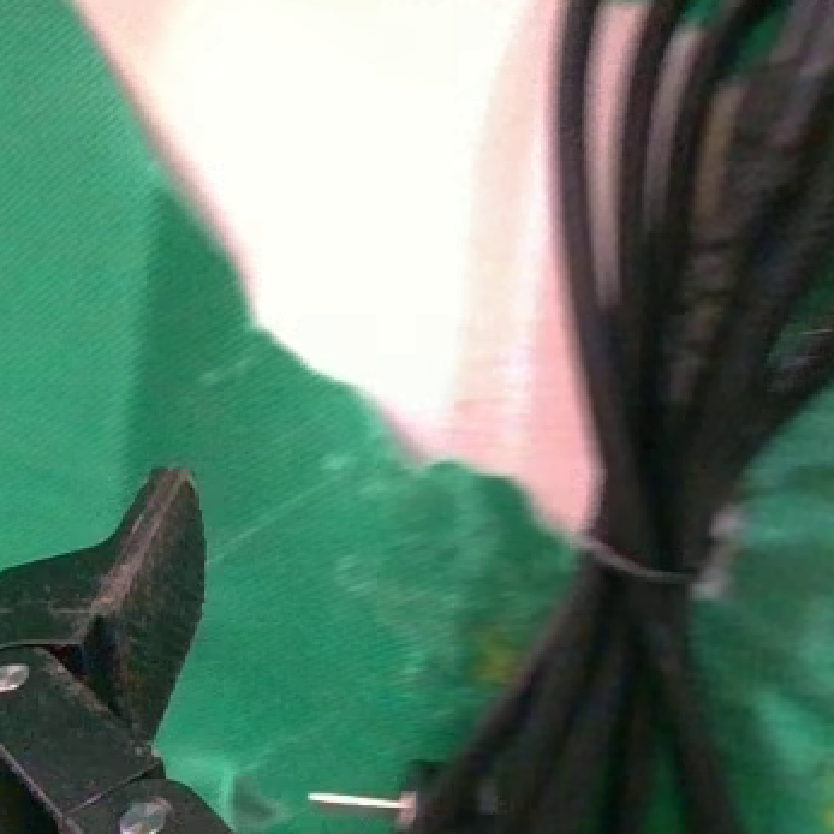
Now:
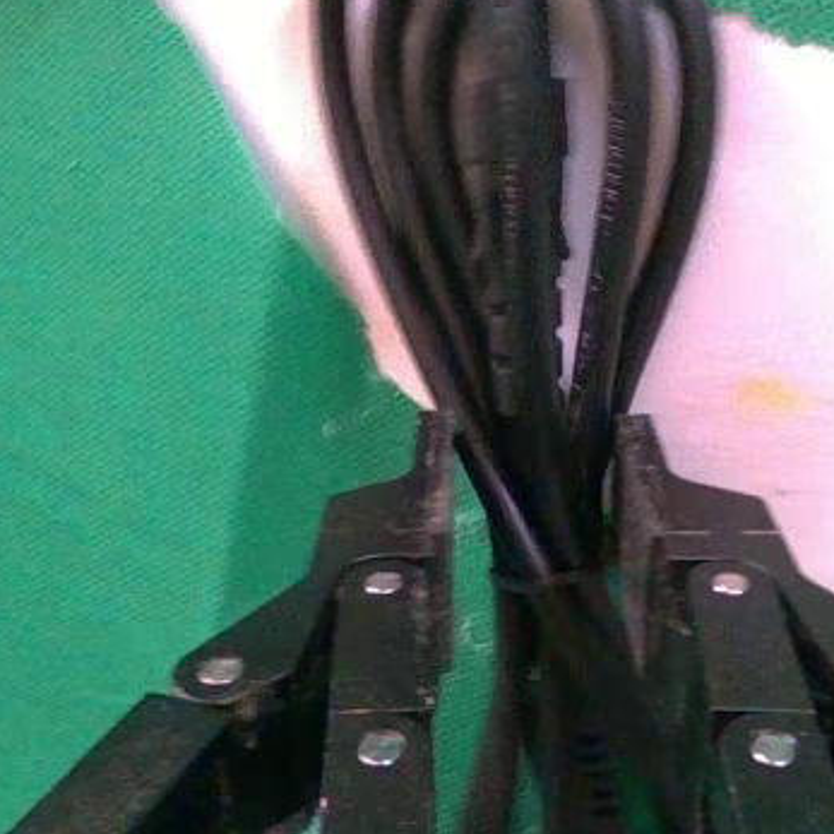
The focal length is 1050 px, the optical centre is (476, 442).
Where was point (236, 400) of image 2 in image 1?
[122, 351]
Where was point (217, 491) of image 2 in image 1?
[107, 441]
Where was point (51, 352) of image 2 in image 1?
out of view
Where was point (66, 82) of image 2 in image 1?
out of view
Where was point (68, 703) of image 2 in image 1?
out of view
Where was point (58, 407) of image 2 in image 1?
out of view
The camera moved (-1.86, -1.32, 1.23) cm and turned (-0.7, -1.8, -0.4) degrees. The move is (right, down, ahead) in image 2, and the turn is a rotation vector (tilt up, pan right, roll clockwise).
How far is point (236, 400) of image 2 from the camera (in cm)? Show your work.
Match in image 1: (122, 351)
Lens distortion: small
Corrected for the turn = (122, 351) rotated by (0.7, 1.8, 0.4) degrees = (159, 337)
Disparity in x = 159 - 236 = -77 px
Pixels from centre = 159 - 476 = -317 px
Depth = (focal length * move right - pixels from centre * move ahead) / disparity = (1050 * (-1.86) - (-317) * 1.23) / (-77) = (-1953 - (-389.91)) / (-77) = -1563.09 / (-77) = 20.3 cm
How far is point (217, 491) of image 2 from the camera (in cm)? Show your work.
Match in image 1: (107, 441)
Lens distortion: small
Corrected for the turn = (107, 441) rotated by (0.7, 1.8, 0.4) degrees = (144, 426)
Disparity in x = 144 - 217 = -73 px
Pixels from centre = 144 - 476 = -332 px
Depth = (focal length * move right - pixels from centre * move ahead) / disparity = (1050 * (-1.86) - (-332) * 1.23) / (-73) = (-1953 - (-408.36)) / (-73) = -1544.64 / (-73) = 21.2 cm
